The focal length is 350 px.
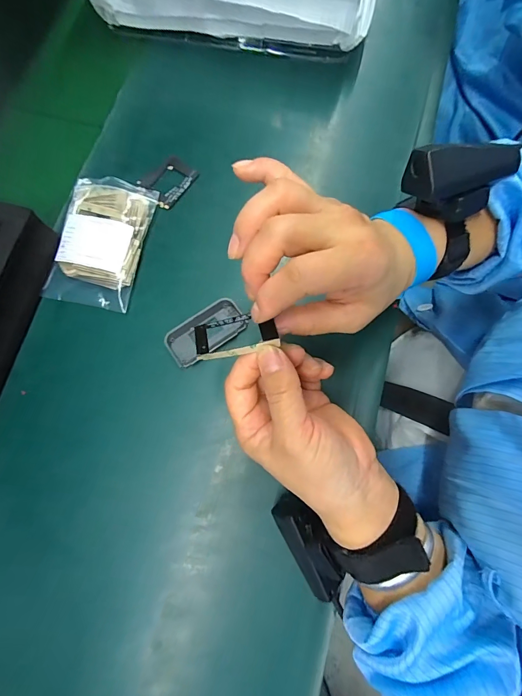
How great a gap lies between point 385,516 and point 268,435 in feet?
0.292

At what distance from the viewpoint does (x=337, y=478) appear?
0.678 feet

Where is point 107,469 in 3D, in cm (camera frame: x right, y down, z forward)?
(-13.2, 10.5, 29.9)

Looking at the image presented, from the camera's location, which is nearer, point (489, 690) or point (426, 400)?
point (489, 690)

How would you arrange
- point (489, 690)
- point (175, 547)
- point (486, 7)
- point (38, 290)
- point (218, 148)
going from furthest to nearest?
point (486, 7), point (218, 148), point (38, 290), point (175, 547), point (489, 690)

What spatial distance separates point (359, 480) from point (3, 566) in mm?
294

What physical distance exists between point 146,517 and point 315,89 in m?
0.502

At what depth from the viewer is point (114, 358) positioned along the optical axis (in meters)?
0.326

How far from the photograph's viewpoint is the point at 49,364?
322mm

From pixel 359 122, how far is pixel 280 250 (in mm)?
310

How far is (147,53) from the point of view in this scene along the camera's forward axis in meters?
0.423

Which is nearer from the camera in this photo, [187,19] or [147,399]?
[147,399]

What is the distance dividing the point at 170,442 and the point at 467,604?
24.2 centimetres

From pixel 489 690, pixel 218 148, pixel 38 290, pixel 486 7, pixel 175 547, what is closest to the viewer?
pixel 489 690

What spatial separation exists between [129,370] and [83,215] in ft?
0.527

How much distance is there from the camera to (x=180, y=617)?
0.908 ft

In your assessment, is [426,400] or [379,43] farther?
[379,43]

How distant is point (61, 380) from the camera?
1.046 feet

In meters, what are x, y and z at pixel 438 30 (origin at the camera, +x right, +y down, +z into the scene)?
(0.227, -0.405, 0.444)

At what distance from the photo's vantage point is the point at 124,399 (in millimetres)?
318

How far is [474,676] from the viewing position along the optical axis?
203mm

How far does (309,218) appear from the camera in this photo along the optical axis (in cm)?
19.8

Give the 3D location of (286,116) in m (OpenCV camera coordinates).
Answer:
(0.031, -0.280, 0.420)
